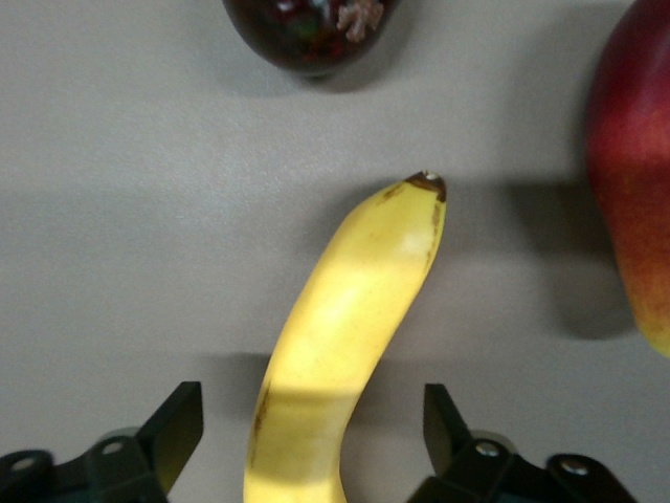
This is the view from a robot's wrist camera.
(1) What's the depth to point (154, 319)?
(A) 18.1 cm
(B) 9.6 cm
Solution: A
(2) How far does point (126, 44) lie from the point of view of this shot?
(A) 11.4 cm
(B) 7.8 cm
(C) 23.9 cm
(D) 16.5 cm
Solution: D
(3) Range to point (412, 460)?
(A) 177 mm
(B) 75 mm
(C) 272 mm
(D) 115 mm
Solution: A
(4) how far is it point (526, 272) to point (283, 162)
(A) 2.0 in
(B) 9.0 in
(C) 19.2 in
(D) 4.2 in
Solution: D
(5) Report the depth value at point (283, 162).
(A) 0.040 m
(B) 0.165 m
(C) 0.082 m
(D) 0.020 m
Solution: B
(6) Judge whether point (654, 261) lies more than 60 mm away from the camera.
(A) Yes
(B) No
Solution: A
